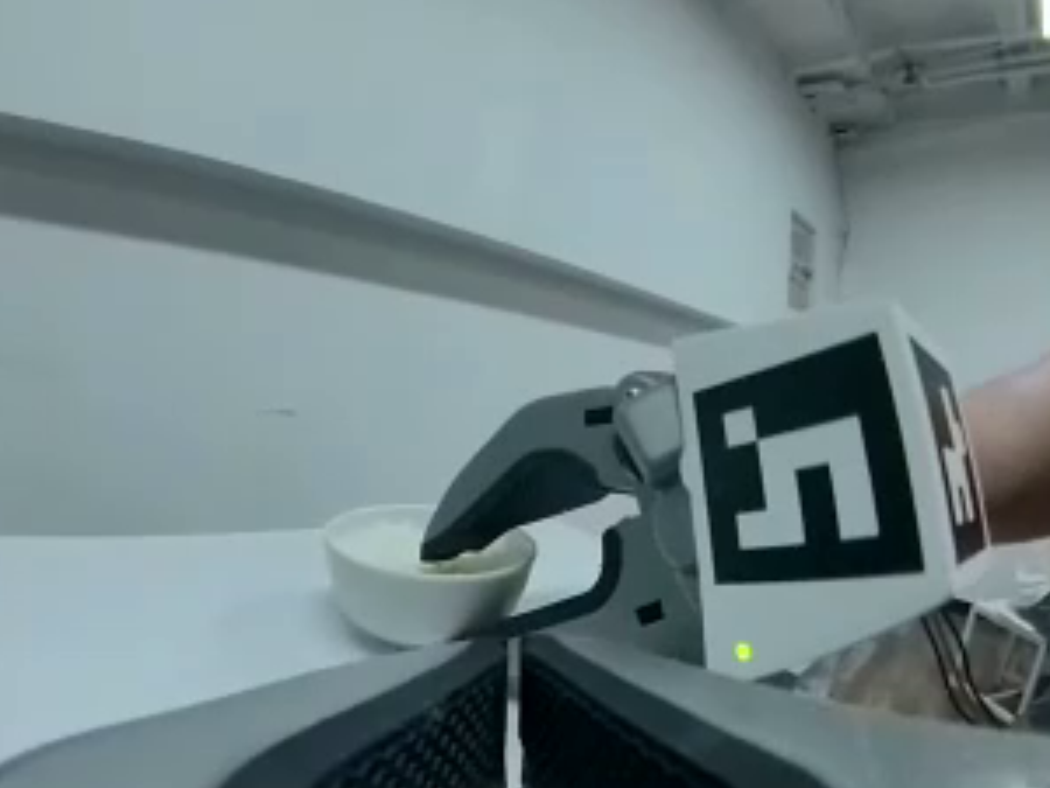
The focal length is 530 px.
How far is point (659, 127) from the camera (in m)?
1.789
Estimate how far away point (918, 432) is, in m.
0.095
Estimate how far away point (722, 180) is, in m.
2.116
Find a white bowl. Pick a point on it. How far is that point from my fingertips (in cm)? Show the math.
Where the fingertips would meet: at (565, 627), depth ≈ 11.0 cm
White bowl: at (400, 597), depth ≈ 19.8 cm
Forward = object depth − fingertip depth = 19.8 − 11.0 = 8.8 cm
Right of the fingertips ≈ -5.9 cm
Down from the fingertips ≈ 3.1 cm
Total distance = √(forward² + right² + down²) = √(8.8² + (-5.9)² + 3.1²) = 11.0 cm
